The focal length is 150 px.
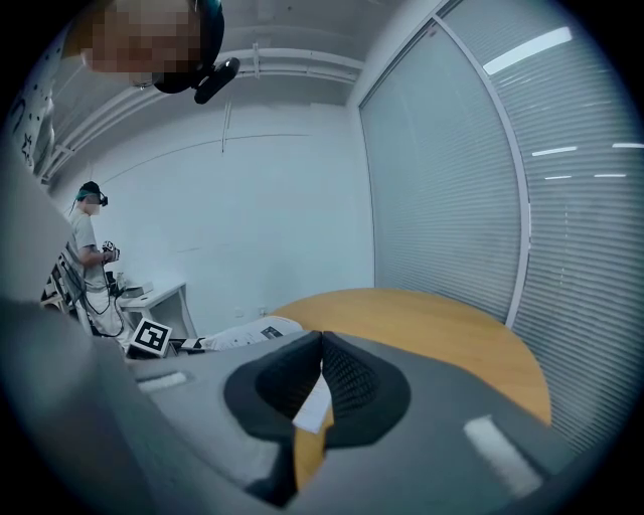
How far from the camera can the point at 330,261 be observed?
5.136ft

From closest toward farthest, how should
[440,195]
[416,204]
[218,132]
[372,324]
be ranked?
[372,324] → [440,195] → [416,204] → [218,132]

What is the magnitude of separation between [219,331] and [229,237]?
1035mm

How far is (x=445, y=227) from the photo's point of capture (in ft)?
2.227

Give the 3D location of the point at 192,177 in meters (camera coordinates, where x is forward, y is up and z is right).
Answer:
(1.147, 0.817, -1.322)

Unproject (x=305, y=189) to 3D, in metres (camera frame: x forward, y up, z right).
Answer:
(1.435, 0.685, -0.178)

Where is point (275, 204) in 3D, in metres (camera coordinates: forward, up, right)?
(1.387, 0.517, -0.465)

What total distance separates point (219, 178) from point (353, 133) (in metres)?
1.479

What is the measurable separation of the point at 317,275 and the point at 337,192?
0.889 meters

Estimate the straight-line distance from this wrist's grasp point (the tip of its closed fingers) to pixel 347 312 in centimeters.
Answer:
57.1

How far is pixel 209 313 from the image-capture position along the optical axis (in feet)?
4.400

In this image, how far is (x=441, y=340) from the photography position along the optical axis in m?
0.371

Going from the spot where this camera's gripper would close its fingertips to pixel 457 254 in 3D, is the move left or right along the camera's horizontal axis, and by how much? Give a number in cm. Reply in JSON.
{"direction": "right", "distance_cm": 69.0}

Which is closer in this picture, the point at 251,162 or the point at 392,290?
the point at 392,290

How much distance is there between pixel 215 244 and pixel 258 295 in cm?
65.2

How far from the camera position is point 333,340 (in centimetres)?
9.6

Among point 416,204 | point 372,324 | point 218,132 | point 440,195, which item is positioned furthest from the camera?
point 218,132

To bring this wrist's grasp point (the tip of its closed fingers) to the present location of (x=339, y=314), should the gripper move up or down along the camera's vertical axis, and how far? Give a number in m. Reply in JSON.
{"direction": "down", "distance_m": 0.188}

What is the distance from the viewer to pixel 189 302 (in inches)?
50.10

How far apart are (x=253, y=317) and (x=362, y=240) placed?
139.2 centimetres

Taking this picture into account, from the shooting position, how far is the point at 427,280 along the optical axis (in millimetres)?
829

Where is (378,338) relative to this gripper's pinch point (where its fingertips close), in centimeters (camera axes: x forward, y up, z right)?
(33.6, -20.8, 18.7)

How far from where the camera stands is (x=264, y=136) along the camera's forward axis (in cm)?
127.5

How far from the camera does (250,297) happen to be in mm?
1427

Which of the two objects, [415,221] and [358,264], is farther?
[358,264]

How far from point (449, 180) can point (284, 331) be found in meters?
1.010
